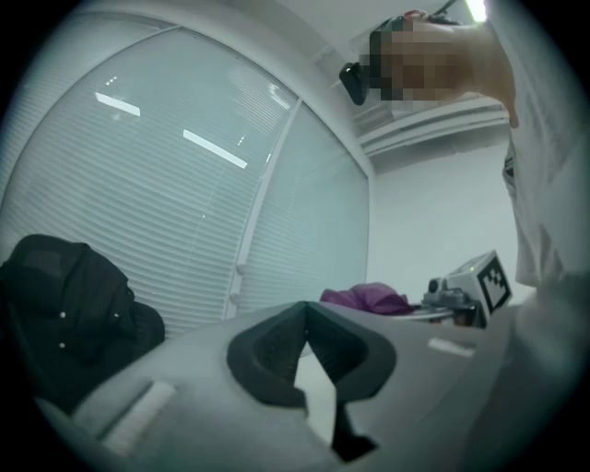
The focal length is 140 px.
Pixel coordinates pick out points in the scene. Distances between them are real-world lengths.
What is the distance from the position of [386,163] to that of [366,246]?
1.34 m

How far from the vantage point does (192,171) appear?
0.40m

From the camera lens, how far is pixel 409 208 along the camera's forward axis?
123.7cm

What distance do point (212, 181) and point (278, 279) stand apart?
49.2 cm

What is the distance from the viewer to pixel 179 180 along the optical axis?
0.37 metres

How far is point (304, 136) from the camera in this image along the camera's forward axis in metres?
0.83

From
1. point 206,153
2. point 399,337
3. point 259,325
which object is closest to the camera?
point 399,337

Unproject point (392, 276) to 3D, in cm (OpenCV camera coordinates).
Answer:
(84.9, 38.0, 111.5)

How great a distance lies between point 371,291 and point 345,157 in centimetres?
137.0

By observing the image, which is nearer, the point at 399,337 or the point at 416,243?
the point at 399,337

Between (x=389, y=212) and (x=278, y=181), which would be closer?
(x=278, y=181)

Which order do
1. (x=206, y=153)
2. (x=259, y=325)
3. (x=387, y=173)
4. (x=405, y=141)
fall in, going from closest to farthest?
(x=259, y=325) < (x=206, y=153) < (x=405, y=141) < (x=387, y=173)

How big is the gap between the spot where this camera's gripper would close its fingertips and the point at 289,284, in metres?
0.57

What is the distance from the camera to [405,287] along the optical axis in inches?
39.57

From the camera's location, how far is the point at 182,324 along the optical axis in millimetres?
336

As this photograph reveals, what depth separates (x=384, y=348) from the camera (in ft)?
0.14

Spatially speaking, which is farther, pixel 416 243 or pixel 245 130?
pixel 416 243

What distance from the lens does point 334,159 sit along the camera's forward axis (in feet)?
3.40

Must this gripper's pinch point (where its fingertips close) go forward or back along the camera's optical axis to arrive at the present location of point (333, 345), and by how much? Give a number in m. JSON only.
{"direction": "back", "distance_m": 0.036}

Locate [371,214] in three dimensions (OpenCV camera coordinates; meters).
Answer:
(0.790, -0.226, 1.416)

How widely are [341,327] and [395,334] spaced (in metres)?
0.03

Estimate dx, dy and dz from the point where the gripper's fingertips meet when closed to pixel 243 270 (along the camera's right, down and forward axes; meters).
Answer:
(-0.214, 0.078, 0.372)

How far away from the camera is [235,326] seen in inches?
2.56

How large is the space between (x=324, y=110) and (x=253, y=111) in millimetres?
854

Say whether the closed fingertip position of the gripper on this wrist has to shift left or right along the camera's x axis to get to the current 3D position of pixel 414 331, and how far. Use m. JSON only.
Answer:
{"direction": "right", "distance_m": 0.047}

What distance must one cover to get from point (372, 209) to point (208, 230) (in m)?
1.55

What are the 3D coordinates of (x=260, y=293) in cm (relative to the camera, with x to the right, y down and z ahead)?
(-16.4, 24.5, 54.1)
